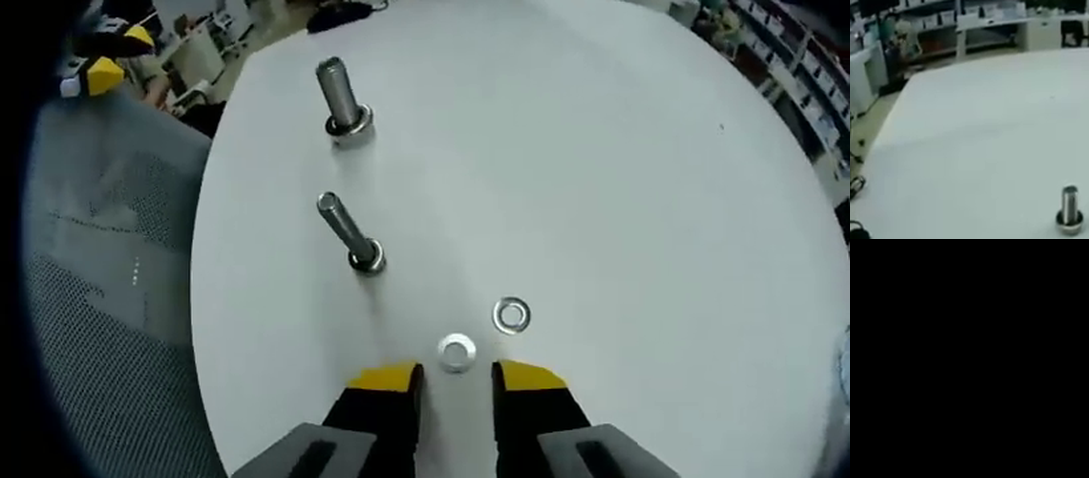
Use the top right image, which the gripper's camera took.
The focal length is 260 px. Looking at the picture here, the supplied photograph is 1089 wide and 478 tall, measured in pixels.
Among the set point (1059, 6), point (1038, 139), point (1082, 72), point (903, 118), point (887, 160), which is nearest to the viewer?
point (1038, 139)

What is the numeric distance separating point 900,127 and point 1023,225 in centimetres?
49.0

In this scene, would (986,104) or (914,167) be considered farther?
(986,104)

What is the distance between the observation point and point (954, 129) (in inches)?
24.76

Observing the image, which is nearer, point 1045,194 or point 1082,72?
point 1045,194

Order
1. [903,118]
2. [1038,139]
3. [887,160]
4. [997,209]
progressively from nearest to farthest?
[997,209], [1038,139], [887,160], [903,118]

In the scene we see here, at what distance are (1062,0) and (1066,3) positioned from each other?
0.16 meters

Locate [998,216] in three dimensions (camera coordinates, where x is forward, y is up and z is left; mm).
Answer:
(352, -137, -39)

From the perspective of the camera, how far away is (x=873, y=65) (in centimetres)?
410.1

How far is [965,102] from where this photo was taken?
77.3 cm

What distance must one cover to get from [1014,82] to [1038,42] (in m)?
2.62

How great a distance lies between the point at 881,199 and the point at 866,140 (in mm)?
2527

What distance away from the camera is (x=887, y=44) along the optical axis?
424.2cm

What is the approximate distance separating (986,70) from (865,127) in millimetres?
2509

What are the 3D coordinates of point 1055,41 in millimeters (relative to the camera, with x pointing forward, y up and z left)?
(3174, 1059, -1032)

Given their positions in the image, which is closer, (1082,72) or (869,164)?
(869,164)

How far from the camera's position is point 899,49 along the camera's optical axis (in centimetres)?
450.0

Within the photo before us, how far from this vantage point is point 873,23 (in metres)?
4.27

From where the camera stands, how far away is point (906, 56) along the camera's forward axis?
4653mm

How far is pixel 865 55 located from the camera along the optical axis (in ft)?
12.45

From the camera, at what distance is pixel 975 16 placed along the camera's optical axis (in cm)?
316.9

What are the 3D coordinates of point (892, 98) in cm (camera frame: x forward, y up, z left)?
(386.8, 35.8, 119.4)

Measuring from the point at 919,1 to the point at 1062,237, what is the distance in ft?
19.00
